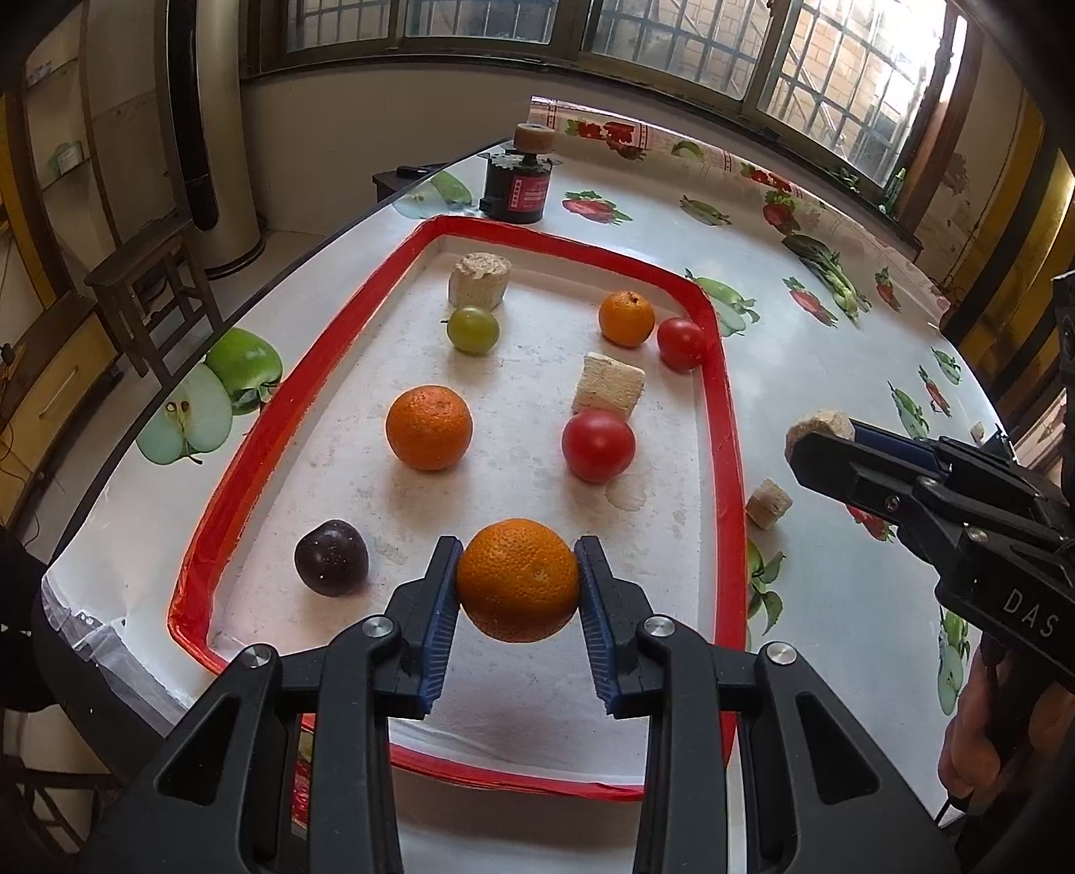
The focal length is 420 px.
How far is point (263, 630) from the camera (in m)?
0.126
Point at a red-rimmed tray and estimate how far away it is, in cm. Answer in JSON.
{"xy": [222, 485], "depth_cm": 12.8}
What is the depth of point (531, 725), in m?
0.124
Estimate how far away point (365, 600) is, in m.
0.141
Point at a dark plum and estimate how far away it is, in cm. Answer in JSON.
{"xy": [331, 557], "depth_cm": 12.7}
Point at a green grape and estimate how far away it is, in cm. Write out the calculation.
Position in the image: (472, 328)
Endpoints: (448, 318), (496, 342)
Span in pixels = √((496 − 448)² + (342 − 318)²) = 54 px
Physical span ≈ 2.8 cm
Distance = focal length × physical span ÷ span in pixels = 420 × 2.8 ÷ 54 = 21.8 cm
